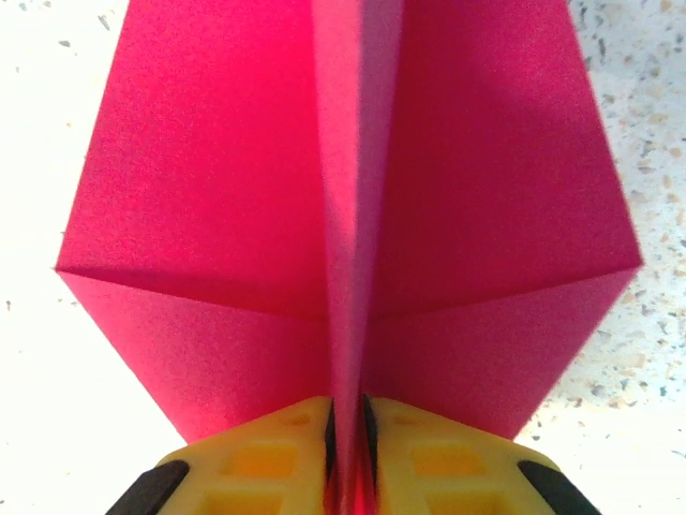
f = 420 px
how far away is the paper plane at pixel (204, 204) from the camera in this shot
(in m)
0.087 m
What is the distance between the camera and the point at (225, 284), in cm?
8.6 cm
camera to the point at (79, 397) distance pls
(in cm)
10.9 cm
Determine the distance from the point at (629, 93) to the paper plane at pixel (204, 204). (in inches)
3.5 in
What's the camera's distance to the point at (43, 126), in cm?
9.4 cm
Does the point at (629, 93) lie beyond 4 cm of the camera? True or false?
true
